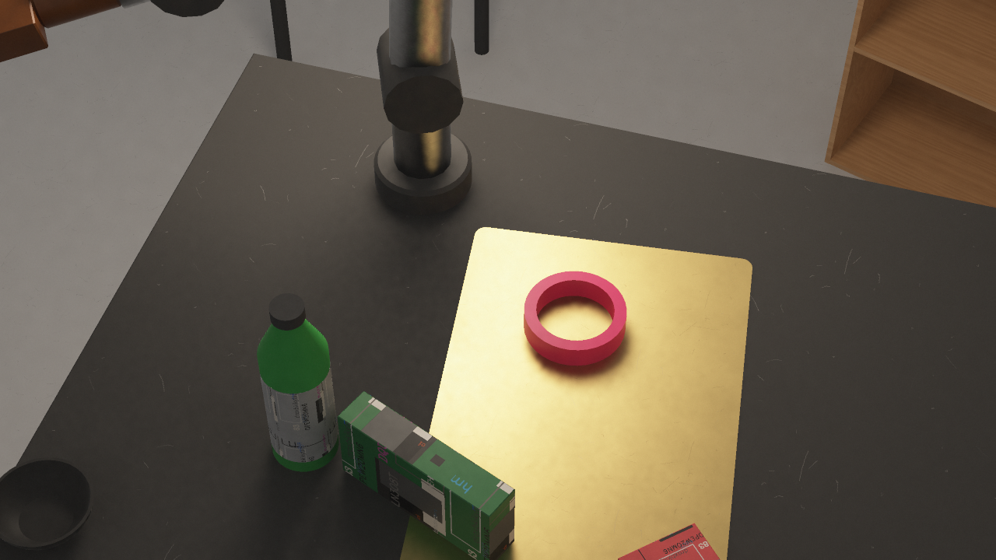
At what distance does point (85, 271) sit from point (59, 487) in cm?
147.9

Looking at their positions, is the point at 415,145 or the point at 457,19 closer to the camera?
the point at 415,145

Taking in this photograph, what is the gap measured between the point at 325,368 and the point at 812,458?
458mm

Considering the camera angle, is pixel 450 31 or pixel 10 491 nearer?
pixel 10 491

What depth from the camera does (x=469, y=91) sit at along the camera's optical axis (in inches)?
129.45

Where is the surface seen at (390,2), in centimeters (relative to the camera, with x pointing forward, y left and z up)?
(163.0, 10.1, 26.1)

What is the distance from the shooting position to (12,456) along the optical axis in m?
2.738

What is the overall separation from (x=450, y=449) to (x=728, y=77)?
1.957 m

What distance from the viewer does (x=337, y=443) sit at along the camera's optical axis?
1.593 metres

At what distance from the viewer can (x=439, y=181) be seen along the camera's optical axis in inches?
69.84

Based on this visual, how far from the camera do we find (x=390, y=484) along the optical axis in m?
1.537

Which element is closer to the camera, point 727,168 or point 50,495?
point 50,495

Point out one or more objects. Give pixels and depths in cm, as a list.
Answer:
- bottle [297,387]: 148.7 cm

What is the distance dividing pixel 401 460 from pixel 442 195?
369mm

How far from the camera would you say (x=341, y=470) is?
1.583 m

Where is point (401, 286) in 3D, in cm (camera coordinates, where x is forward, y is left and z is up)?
(172.8, 9.7, -0.7)

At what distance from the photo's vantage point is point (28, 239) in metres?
3.038

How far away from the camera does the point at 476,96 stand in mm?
3280
